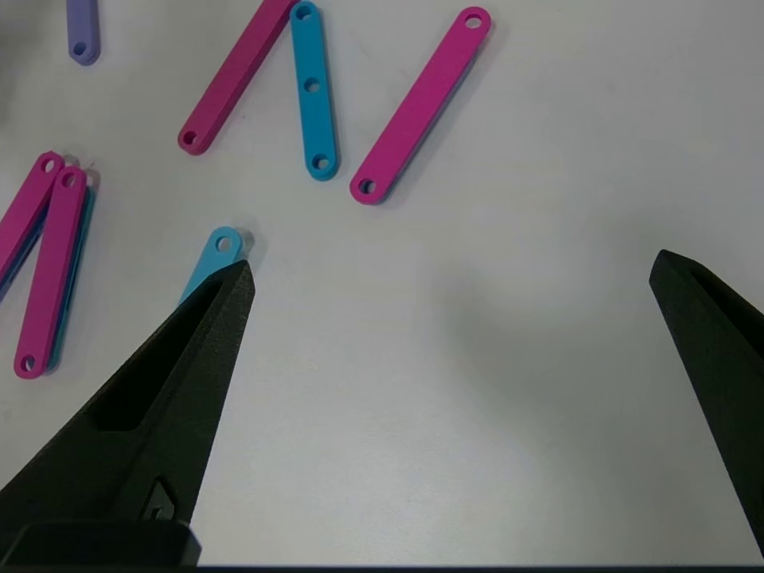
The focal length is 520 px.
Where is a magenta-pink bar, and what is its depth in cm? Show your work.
Position in the image: (43, 313)
Endpoints: (28, 378), (75, 167)
Span in the image = sqrt((75 - 28)**2 + (378 - 167)**2) = 216 px
True span ~ 12.8 cm
Depth = focal length * true span / span in the image = 520 * 12.8 / 216 = 30.8 cm
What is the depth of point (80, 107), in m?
0.339
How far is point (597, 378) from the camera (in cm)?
25.1
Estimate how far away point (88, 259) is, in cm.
31.5
